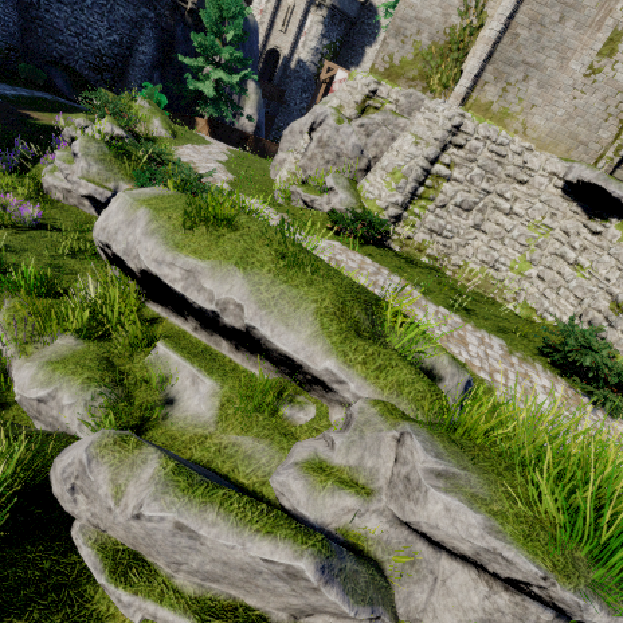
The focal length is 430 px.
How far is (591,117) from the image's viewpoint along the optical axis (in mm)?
13932

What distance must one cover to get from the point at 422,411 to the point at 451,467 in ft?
3.19

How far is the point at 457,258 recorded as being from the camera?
586 inches

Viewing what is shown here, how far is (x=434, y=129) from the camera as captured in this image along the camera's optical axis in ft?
45.9

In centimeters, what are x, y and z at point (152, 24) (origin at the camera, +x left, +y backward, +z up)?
(1075, -2989, 1895)

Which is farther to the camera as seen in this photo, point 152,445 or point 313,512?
point 313,512

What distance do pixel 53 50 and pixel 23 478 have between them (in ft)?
113

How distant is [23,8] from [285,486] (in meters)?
36.1

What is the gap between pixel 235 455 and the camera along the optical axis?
4856mm

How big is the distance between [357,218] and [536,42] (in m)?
7.09

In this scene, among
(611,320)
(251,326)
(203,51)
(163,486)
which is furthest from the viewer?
(203,51)

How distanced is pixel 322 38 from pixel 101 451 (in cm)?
5142

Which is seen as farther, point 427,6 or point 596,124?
point 427,6

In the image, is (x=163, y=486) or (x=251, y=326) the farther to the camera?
(x=251, y=326)

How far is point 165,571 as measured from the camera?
3035 mm

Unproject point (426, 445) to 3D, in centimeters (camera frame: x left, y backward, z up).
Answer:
(-102, -383, -121)

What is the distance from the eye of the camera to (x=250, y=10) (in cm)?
2721

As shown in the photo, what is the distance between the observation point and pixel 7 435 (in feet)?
15.8

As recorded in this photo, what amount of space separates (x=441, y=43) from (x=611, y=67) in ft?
18.5

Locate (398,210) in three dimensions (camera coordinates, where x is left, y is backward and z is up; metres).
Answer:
(-2.74, -14.50, 3.19)

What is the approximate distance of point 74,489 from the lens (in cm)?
319

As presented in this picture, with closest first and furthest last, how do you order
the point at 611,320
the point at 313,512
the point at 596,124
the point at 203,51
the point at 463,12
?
1. the point at 313,512
2. the point at 611,320
3. the point at 596,124
4. the point at 463,12
5. the point at 203,51

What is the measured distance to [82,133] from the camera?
1299 cm
